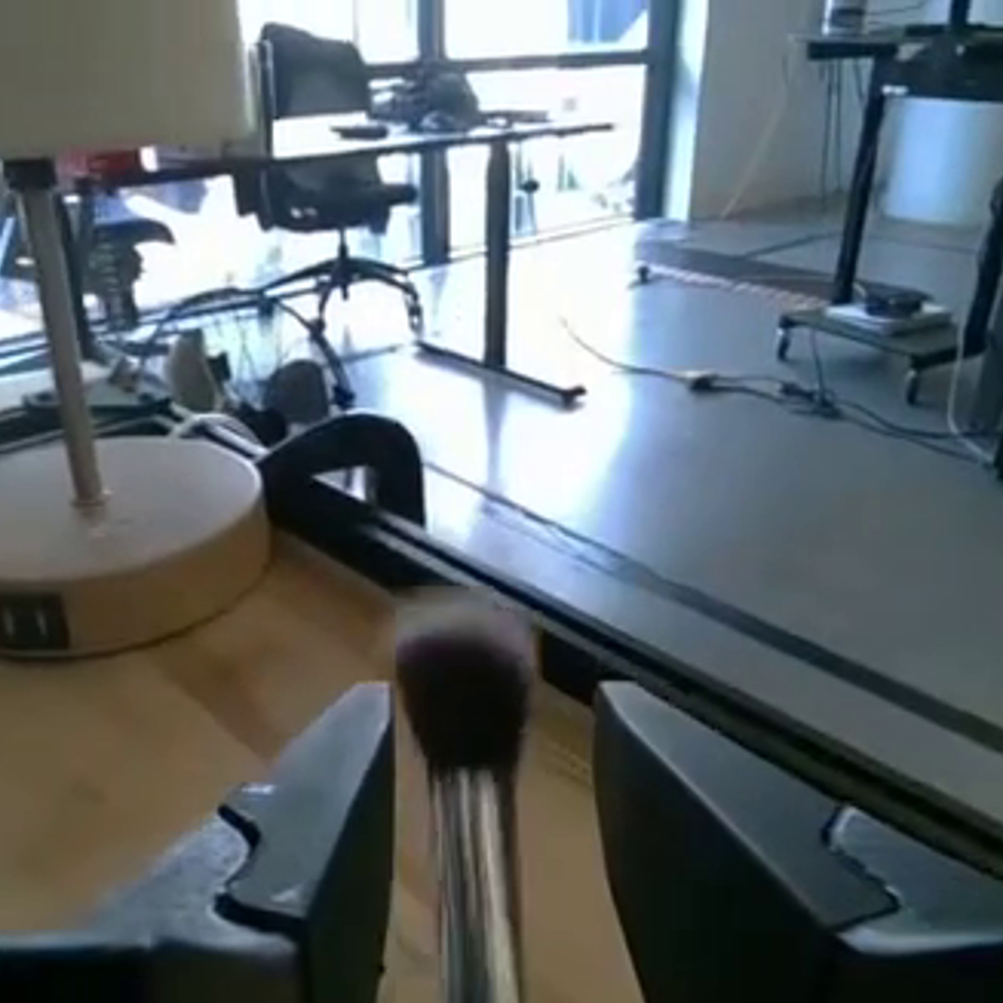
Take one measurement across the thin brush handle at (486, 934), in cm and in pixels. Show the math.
True size ≈ 1.0 cm
Opposite edges: (438, 937), (518, 933)
Size in the image = √((518 - 438)² + (937 - 933)²) = 80 px
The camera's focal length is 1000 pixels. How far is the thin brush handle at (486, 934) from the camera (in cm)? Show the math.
Depth = focal length · true size / size in the image = 1000 · 1.0 / 80 = 12.5 cm
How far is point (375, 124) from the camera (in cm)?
280.1
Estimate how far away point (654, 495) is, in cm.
252.3
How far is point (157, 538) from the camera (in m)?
0.375
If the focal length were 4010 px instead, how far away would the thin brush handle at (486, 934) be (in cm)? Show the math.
Depth = focal length · true size / size in the image = 4010 · 1.0 / 80 = 50.1 cm
